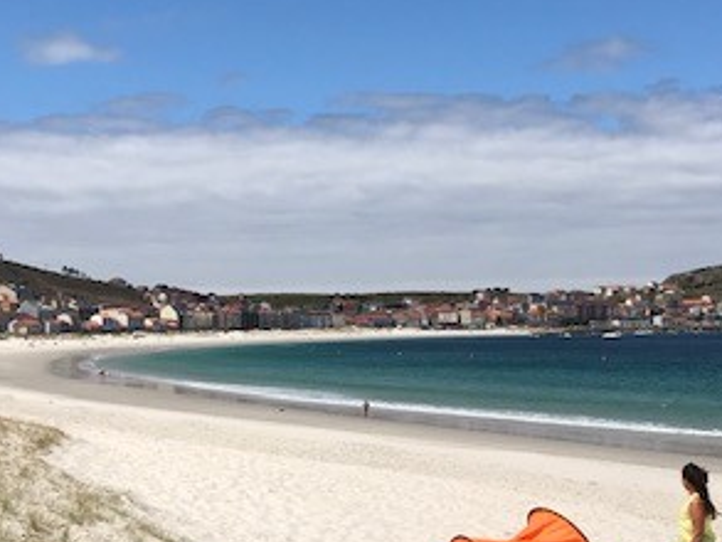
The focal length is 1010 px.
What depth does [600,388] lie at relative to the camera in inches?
2079

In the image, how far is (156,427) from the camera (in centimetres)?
2811

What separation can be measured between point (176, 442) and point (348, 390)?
28620mm

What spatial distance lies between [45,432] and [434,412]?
2093cm

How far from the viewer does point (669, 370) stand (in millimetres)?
71335

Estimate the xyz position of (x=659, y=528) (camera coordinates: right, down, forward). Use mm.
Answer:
(4348, 3769, 14576)

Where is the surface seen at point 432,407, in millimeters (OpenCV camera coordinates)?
(2872, 5525, 40399)

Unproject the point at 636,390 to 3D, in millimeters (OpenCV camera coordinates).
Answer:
(14068, 6144, 51158)

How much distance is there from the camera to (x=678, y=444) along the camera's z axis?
28064mm

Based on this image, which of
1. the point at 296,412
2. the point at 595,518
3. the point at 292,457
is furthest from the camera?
the point at 296,412

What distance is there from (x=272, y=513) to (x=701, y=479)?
6807 mm

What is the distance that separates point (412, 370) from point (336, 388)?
23420 mm

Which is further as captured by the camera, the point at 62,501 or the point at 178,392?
the point at 178,392

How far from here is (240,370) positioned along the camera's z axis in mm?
72110

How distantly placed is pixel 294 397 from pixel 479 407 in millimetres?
8595

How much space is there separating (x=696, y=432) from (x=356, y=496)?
18.9 m

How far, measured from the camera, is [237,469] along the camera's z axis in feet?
59.6

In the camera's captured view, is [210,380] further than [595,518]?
Yes

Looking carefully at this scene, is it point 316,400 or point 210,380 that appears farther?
point 210,380

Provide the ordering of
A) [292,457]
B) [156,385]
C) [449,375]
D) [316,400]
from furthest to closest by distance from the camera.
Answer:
[449,375], [156,385], [316,400], [292,457]

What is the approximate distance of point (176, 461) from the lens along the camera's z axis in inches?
734

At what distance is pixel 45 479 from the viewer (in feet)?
41.8

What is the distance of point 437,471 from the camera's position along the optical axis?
2098cm
